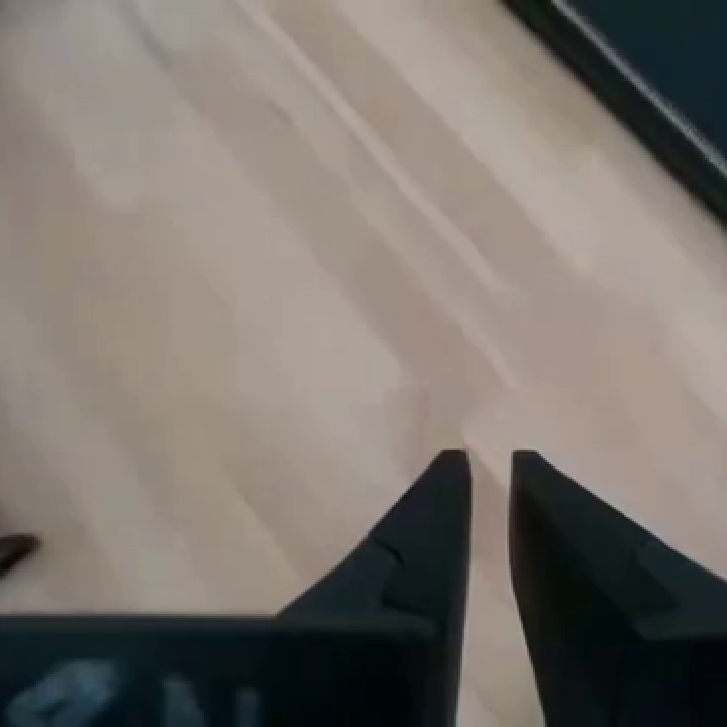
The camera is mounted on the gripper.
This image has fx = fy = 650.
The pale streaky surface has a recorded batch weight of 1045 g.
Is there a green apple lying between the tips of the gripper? No, there isn't.
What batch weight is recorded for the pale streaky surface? The recorded batch weight is 1045 g.
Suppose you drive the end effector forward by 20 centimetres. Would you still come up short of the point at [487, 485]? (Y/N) Y
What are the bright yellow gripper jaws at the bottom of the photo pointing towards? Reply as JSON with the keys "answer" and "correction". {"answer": "the pale, streaky surface", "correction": "The gripper jaws are black, not bright yellow."}
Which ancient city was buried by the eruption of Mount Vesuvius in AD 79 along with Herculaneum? Pompeii
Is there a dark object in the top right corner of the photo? Yes, a dark object with a straight edge is partly visible there.
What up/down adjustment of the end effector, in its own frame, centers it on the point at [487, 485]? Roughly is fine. down by 18 centimetres
